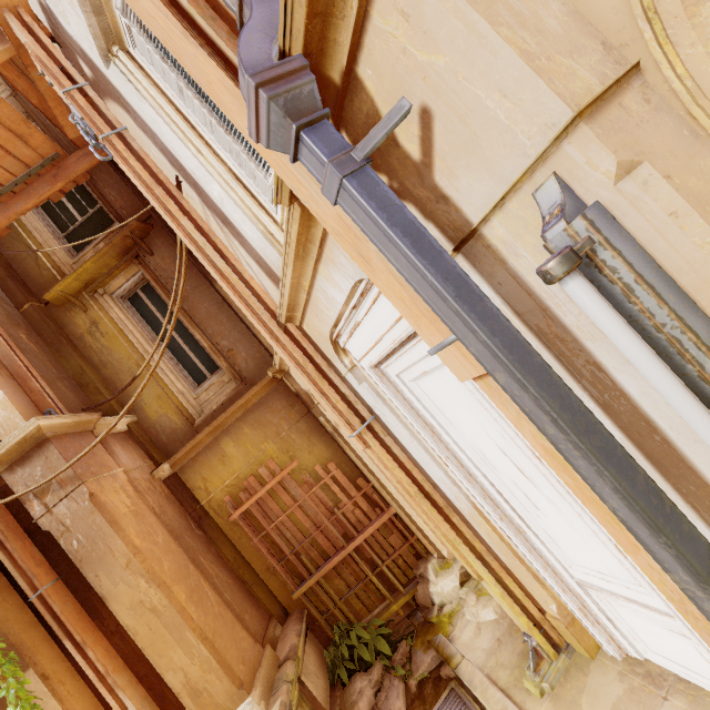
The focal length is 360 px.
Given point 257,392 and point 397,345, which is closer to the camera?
point 397,345

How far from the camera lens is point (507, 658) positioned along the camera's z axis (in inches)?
159

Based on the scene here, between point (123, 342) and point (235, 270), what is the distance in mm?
3921

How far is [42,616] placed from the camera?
446 cm

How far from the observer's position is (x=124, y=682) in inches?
166

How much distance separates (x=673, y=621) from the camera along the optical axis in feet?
8.07

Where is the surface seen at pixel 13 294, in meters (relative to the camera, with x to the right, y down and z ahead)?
(-6.11, -1.08, 6.36)

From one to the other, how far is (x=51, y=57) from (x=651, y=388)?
673 centimetres

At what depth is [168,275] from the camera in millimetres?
6598

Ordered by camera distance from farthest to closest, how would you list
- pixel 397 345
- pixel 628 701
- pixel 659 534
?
1. pixel 628 701
2. pixel 397 345
3. pixel 659 534

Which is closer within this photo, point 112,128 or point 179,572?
point 112,128

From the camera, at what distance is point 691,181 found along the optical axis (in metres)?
0.87

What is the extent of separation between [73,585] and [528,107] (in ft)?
21.3

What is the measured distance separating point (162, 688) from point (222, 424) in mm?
3409

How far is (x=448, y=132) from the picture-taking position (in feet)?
3.78

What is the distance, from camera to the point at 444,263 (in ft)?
3.78

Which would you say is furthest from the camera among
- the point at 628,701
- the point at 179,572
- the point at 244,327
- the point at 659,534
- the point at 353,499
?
the point at 244,327

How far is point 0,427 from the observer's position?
446 cm

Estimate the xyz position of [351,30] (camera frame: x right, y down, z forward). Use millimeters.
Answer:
(-13, -1049, 1147)

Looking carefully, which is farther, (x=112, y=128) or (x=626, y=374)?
(x=112, y=128)

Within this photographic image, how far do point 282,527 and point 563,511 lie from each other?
4698 millimetres

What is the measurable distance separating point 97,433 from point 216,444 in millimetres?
1743

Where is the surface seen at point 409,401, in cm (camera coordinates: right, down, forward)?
(52, 44, 338)
